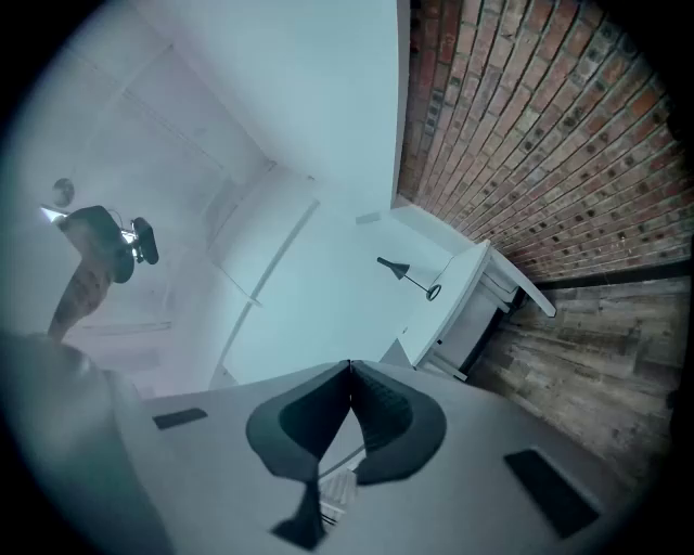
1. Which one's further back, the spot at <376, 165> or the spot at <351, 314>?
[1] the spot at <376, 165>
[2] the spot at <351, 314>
2
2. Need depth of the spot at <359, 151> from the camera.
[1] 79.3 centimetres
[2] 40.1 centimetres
1
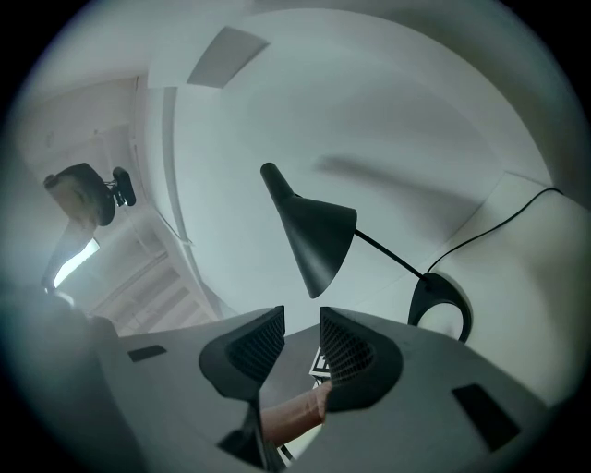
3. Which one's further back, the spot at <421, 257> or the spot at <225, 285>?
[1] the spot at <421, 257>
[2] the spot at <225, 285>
2
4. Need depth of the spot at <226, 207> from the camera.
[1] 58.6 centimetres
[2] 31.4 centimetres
1
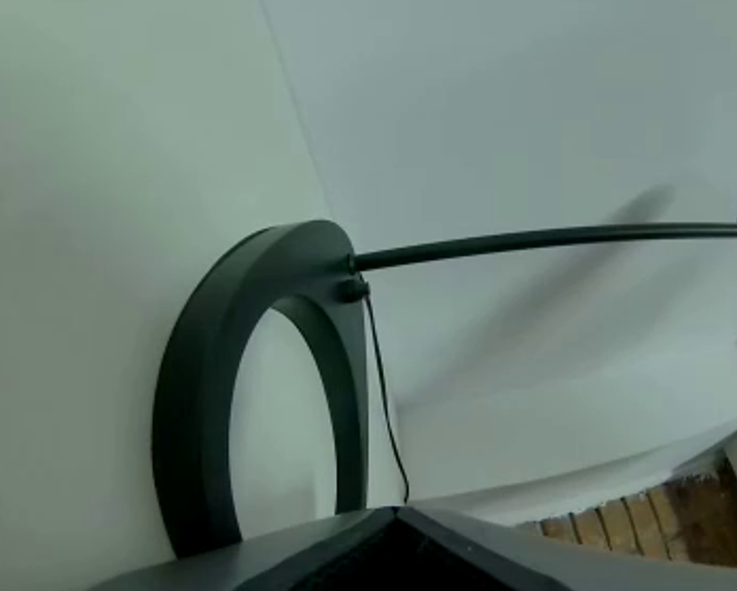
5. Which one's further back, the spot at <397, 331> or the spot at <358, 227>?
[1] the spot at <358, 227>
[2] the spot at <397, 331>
2
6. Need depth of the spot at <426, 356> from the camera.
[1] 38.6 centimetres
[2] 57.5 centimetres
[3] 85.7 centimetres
1
